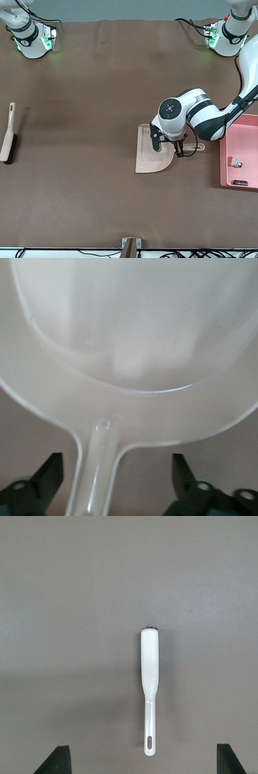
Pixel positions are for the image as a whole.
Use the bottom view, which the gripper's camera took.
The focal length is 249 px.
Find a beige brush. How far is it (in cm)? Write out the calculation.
Position in the image: (150, 682)
Edge pixels: (149, 627), (149, 755)
Size in pixels = 755 - 627 = 128 px
Physical size: about 28.1 cm
Depth = focal length * physical size / size in pixels = 249 * 28.1 / 128 = 54.7 cm
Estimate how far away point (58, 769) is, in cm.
13.1
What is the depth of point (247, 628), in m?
0.59
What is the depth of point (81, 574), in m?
0.57
